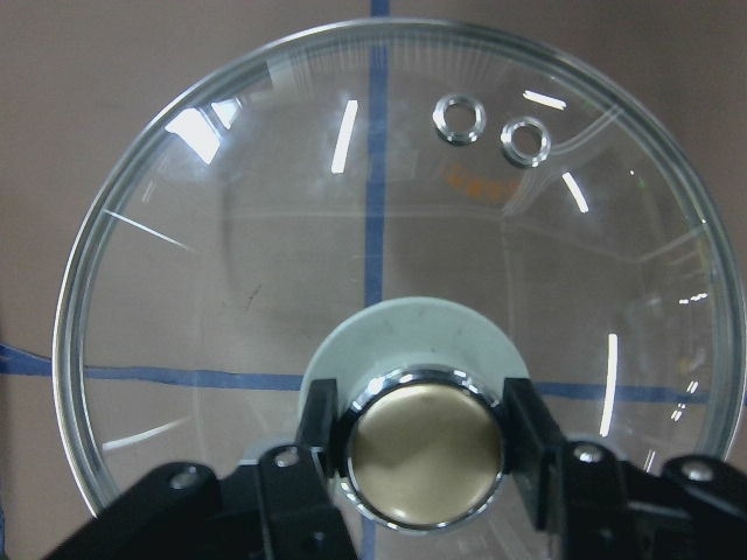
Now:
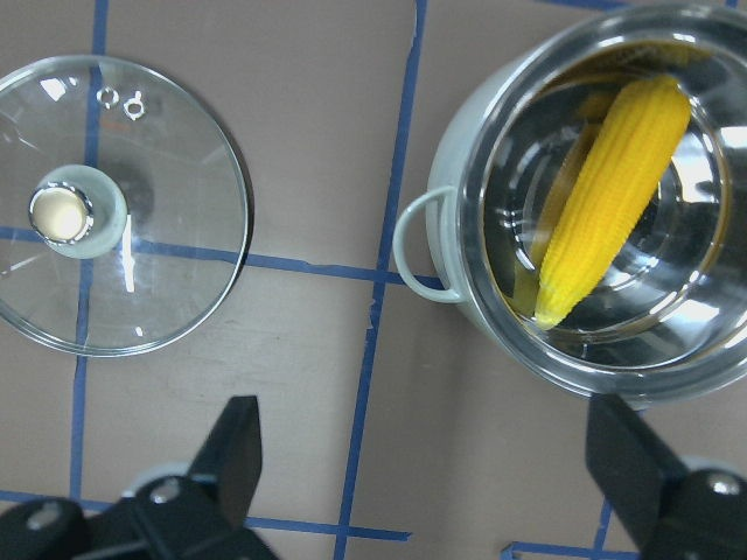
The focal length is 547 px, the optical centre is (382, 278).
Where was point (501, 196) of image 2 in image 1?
out of view
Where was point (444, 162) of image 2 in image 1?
out of view
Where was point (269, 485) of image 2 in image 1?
out of view
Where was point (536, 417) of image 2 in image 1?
out of view
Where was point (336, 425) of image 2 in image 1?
out of view
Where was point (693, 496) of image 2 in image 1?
on the gripper
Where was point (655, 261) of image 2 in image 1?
out of view
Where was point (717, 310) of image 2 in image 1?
out of view
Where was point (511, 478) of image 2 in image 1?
out of view
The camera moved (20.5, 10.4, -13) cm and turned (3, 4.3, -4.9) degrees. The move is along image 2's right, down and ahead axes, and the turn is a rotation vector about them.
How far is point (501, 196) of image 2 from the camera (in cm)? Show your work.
Match in image 1: out of view, so can't triangulate
Depth by eye ≈ 41.2 cm
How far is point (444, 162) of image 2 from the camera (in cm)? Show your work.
Match in image 1: out of view, so can't triangulate
Depth by eye ≈ 34.5 cm
